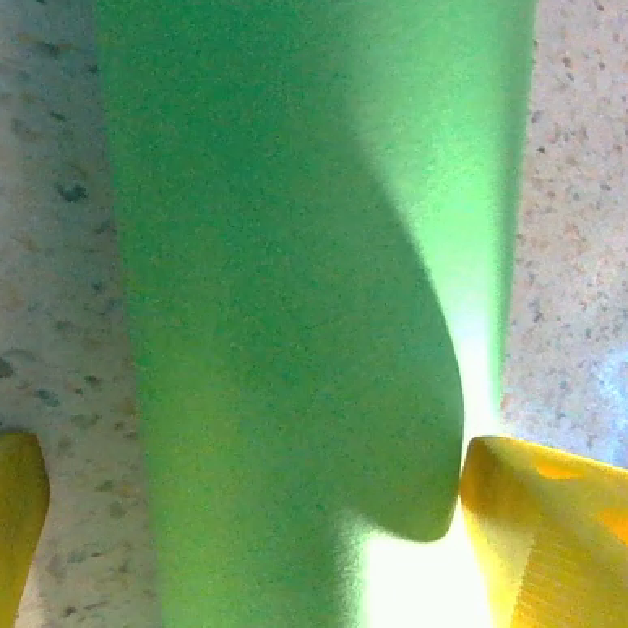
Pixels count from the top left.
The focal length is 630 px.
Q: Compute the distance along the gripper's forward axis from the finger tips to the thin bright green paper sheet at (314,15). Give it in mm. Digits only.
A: 8
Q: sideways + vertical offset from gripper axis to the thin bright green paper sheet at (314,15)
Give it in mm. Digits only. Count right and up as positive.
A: 7, 63
